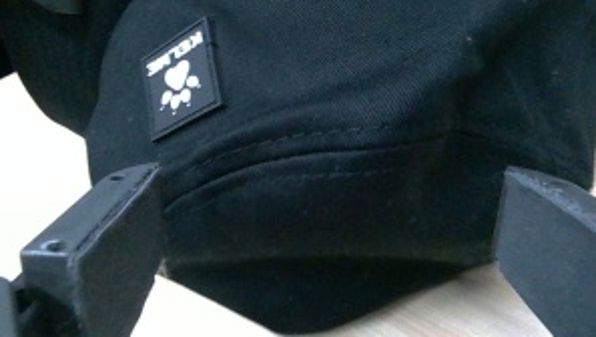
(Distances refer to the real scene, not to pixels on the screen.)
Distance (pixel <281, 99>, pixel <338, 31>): 26 mm
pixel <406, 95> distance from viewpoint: 115 mm
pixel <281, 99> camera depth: 122 mm
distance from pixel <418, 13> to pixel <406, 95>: 26 mm
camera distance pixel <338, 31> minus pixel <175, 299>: -77 mm
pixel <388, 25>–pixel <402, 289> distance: 97 mm
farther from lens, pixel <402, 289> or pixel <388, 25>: pixel <402, 289>
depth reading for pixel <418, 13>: 122 mm
